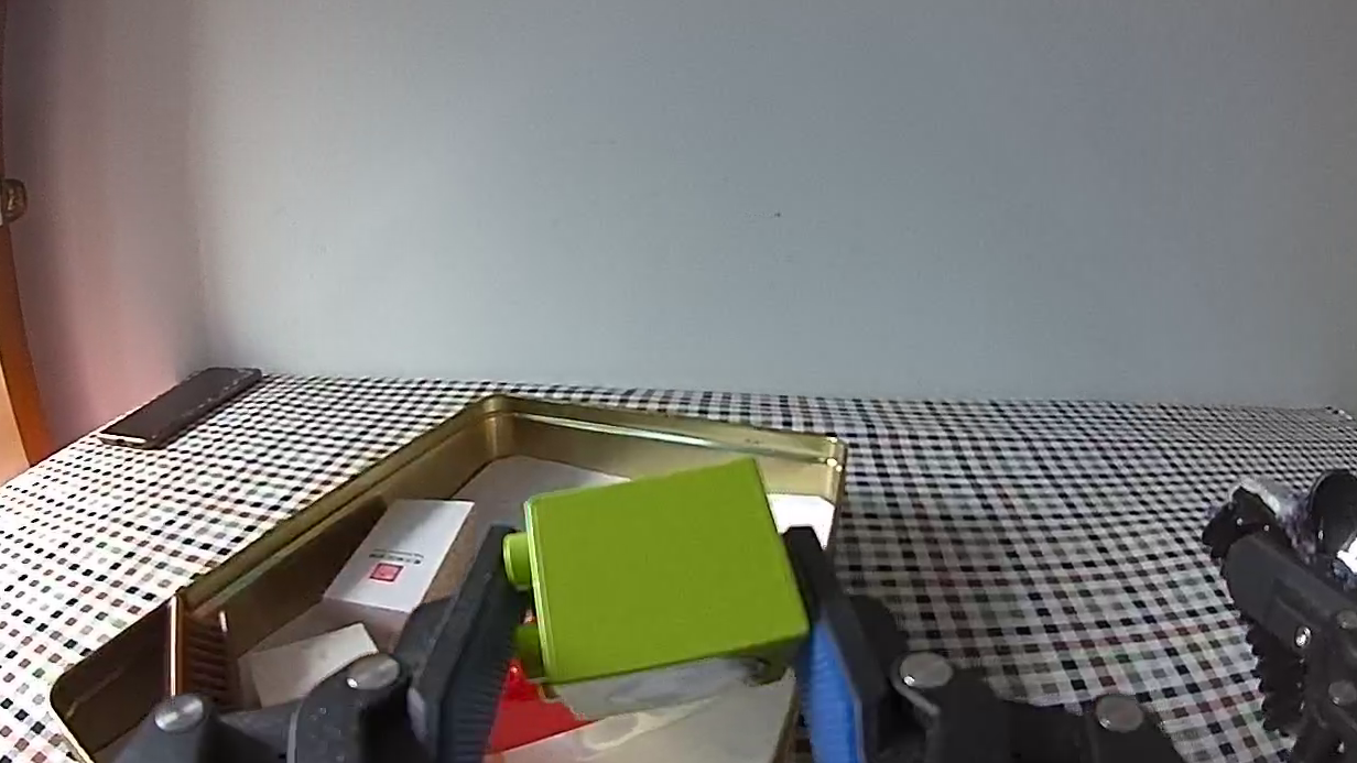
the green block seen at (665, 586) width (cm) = 4.3
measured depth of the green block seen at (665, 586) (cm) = 10.8
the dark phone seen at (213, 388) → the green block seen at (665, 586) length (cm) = 52.4
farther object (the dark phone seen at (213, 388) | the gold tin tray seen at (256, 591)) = dark phone
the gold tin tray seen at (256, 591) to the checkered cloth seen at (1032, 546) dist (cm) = 35.9
